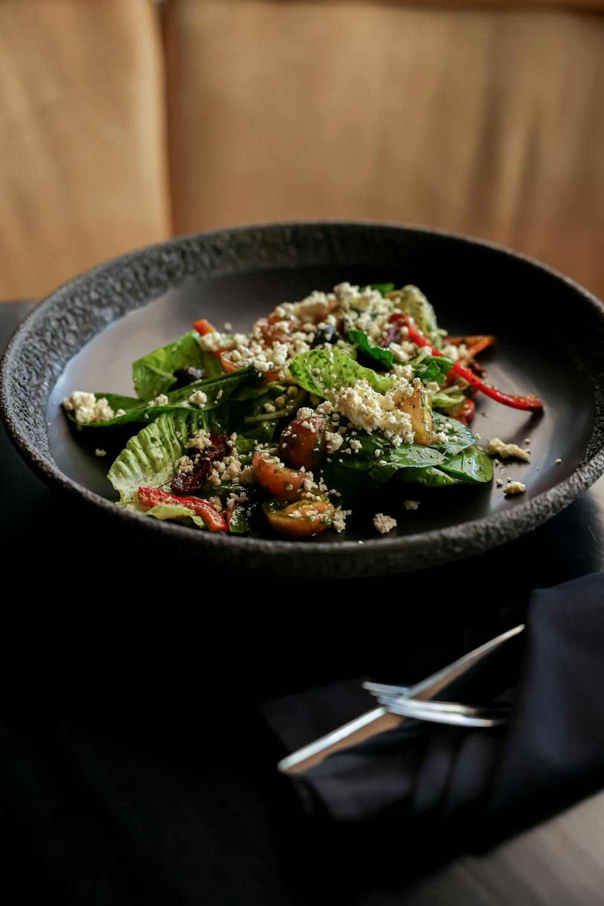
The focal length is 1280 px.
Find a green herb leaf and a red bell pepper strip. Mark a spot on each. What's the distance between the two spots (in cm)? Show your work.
Green herb leaf: at (179, 400), depth: about 56.7 cm
Red bell pepper strip: at (468, 376), depth: about 58.4 cm
Difference in the image plane: about 13.1 cm
Depth difference = 58.4 - 56.7 = 1.7 cm
Distance = sqrt(difference in the image plane^2 + depth difference^2) = sqrt(13.1^2 + 1.7^2) = 13.2 cm
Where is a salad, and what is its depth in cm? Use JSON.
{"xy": [298, 417], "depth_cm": 52.9}
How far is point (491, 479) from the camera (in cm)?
53.2
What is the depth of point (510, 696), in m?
0.448
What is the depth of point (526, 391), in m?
0.596
